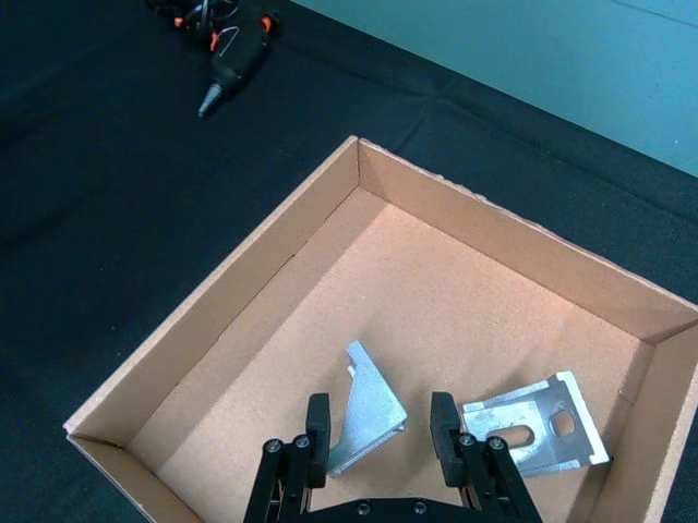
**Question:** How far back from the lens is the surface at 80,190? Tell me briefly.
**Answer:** The surface at 80,190 sits 28.1cm from the camera.

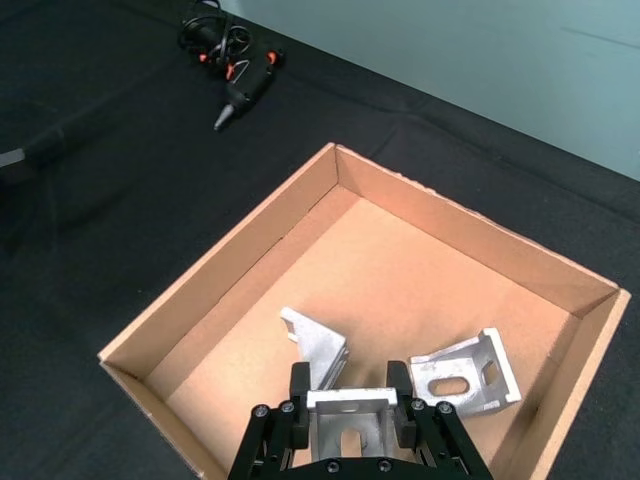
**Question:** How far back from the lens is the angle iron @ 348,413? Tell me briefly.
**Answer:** The angle iron @ 348,413 sits 14.9cm from the camera.

